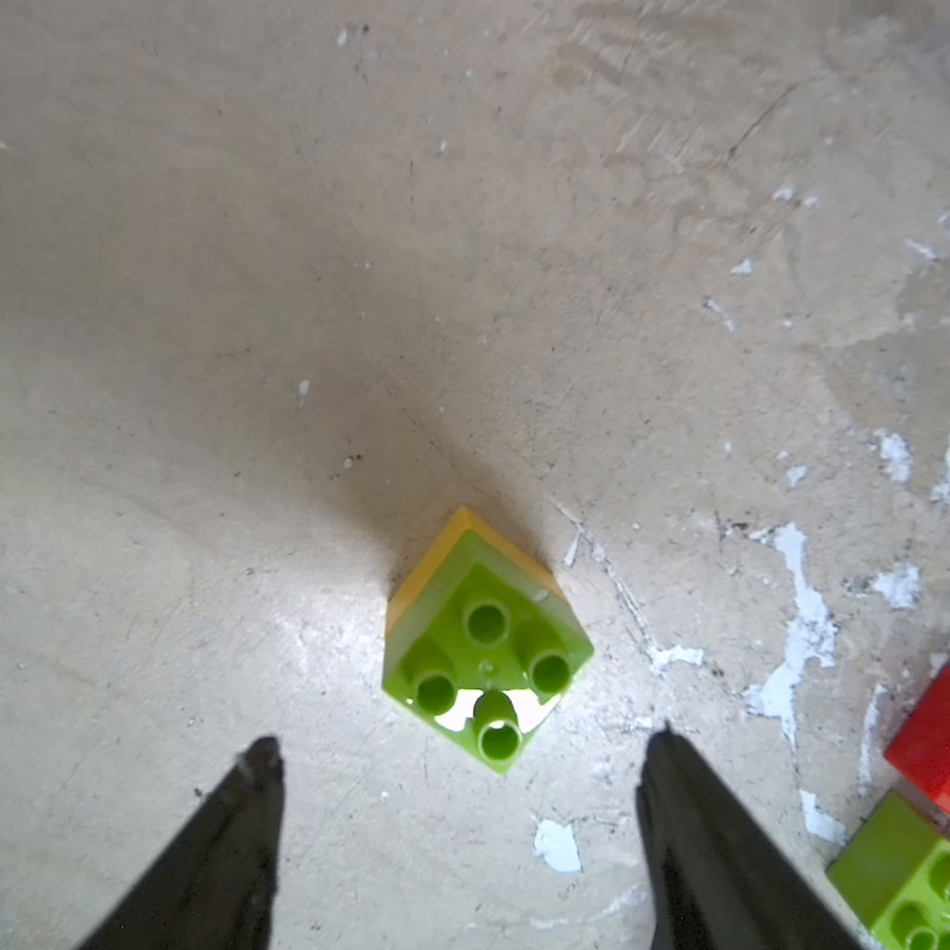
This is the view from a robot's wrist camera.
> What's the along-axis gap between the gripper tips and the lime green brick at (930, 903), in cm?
3.0
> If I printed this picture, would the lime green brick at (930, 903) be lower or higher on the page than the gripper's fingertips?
lower
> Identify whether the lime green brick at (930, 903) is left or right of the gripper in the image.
right
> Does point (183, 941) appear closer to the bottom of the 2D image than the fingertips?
yes
